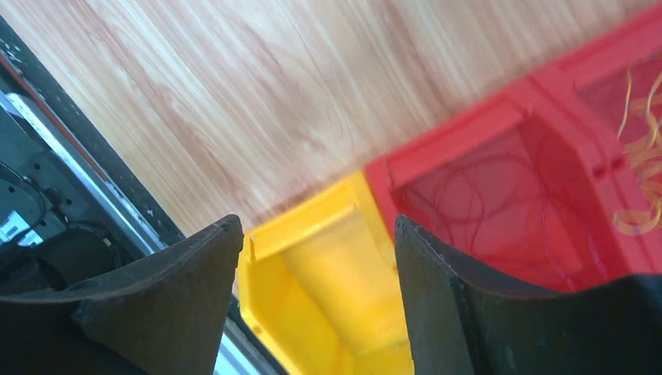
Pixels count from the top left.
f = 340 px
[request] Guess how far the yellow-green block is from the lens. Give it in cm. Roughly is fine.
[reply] can't see any yellow-green block
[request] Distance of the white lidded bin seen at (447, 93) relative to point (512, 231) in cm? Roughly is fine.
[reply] no white lidded bin visible
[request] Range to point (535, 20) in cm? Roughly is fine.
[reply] 23 centimetres
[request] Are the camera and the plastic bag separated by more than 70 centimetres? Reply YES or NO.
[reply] not in view
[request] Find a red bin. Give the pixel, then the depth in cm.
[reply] (460, 149), 22 centimetres
